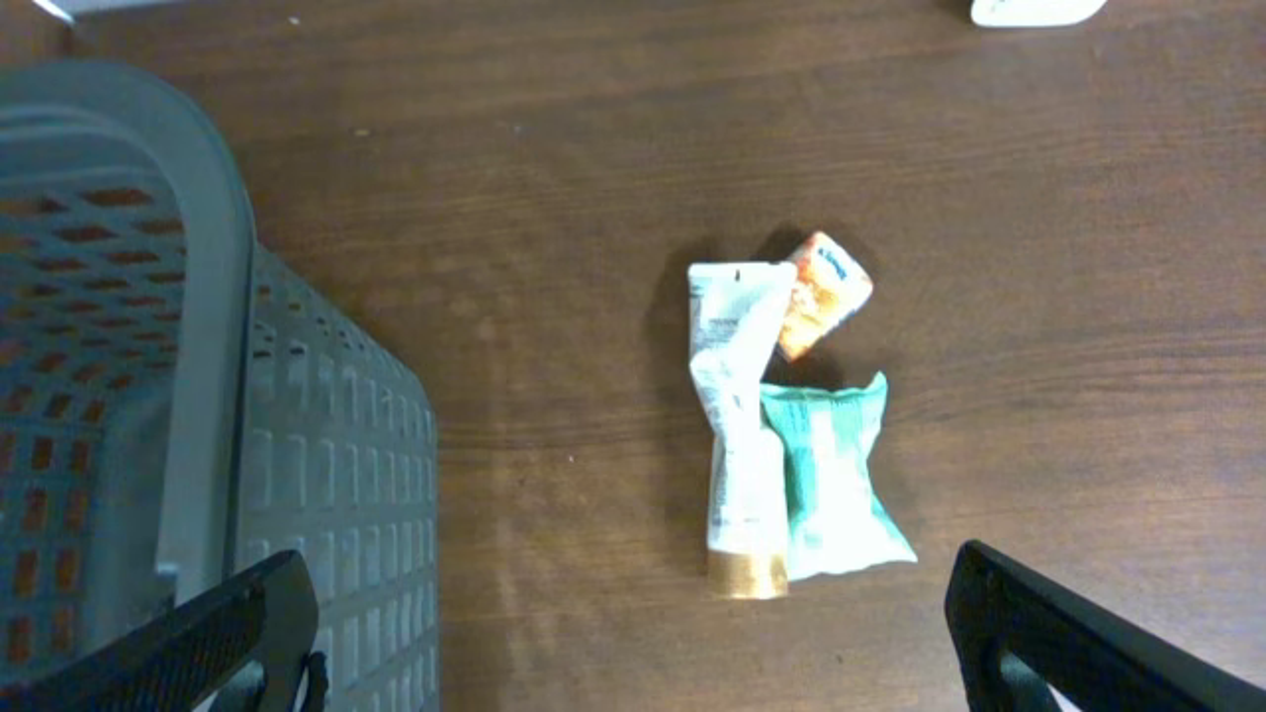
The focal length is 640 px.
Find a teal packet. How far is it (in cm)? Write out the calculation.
Pixel: (845, 534)
Edges: (825, 391), (853, 570)
Apparent span = sqrt((853 - 825)^2 + (570 - 391)^2) = 181 px
True span ≈ 10.7 cm
Depth = focal length * true span / apparent span = 640 * 10.7 / 181 = 37.8 cm
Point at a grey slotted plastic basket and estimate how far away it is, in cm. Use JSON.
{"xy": [218, 426], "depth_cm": 16.5}
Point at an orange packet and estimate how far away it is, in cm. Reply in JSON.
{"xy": [833, 287], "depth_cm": 41.9}
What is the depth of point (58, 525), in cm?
39.8
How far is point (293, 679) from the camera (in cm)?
9.0
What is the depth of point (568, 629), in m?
0.415
